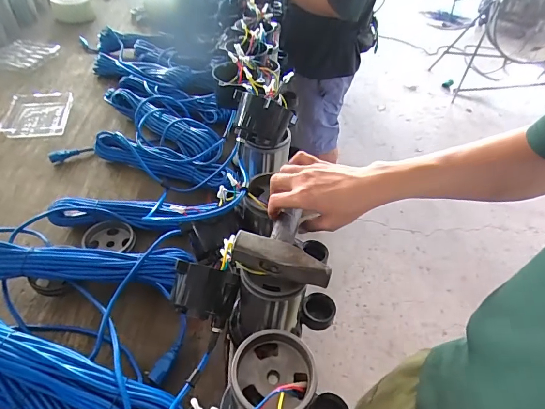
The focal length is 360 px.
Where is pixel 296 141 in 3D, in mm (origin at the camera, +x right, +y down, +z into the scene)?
(107, -275, 1585)

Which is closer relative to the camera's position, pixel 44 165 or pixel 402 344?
pixel 44 165

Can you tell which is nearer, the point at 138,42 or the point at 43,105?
the point at 43,105

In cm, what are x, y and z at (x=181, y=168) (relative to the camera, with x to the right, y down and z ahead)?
(-20.9, -8.2, 82.6)

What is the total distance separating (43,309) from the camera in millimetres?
609

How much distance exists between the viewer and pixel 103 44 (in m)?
1.271

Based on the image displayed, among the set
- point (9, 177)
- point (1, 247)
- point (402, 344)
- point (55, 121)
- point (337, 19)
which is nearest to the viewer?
point (1, 247)

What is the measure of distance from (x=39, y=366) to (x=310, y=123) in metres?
1.298

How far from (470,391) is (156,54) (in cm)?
127.9

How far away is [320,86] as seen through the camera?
143.9cm

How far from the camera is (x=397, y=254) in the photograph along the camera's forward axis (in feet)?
6.057

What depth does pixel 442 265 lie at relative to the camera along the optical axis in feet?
5.958

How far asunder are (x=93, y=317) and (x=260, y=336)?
13.50 inches

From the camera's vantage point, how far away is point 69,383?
0.466m

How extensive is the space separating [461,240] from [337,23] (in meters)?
1.357

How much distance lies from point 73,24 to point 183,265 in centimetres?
155.5

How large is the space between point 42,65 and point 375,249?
162.1 cm

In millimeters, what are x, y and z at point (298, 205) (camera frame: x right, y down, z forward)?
(34, 1, 463)

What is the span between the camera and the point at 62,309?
60.7cm

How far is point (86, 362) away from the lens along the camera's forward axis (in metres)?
0.489

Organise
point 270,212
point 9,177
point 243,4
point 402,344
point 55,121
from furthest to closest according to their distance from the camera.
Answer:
1. point 402,344
2. point 243,4
3. point 55,121
4. point 9,177
5. point 270,212

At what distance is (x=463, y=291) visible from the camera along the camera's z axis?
167.0cm
